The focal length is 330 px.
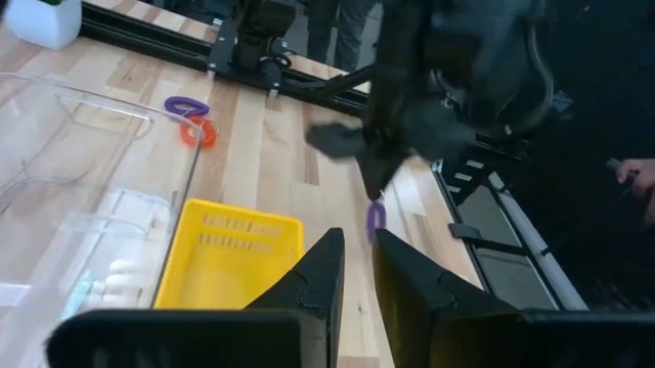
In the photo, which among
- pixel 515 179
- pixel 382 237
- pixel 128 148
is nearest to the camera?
pixel 382 237

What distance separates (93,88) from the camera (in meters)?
0.436

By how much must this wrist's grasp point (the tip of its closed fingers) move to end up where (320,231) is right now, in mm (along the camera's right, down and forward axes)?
(-21, 36, 305)

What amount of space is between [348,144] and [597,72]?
7.669ft

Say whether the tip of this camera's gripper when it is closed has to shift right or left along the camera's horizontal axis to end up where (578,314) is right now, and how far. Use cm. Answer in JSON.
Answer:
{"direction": "right", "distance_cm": 1.7}

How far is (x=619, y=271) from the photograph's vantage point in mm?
1695

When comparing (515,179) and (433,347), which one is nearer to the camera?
(433,347)

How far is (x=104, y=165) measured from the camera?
1.186ft

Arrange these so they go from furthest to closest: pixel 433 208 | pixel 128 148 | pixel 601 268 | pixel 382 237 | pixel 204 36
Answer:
pixel 601 268 → pixel 204 36 → pixel 433 208 → pixel 128 148 → pixel 382 237

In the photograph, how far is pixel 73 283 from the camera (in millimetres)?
272

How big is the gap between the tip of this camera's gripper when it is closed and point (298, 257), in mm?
207

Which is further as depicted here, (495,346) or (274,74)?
(274,74)

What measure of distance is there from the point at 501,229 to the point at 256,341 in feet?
8.047

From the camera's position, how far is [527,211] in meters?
2.255

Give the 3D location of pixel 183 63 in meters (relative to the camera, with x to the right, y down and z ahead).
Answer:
(-0.242, -0.204, 0.545)

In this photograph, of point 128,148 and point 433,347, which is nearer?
point 433,347

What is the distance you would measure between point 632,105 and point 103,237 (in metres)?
2.362

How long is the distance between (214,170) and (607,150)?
220.5 cm

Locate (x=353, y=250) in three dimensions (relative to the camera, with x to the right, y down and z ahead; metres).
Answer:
(0.030, 0.079, 0.413)

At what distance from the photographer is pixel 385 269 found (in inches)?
3.51

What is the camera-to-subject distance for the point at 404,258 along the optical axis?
0.269 ft

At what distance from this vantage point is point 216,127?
0.474 metres

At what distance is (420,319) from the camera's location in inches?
2.61

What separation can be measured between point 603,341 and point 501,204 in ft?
8.700

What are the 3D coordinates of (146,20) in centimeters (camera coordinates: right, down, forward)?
(-33.2, -30.3, 59.6)

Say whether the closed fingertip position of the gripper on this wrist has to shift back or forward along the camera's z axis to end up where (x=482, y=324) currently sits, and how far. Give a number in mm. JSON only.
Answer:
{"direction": "back", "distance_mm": 65}

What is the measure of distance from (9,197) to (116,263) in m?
0.117
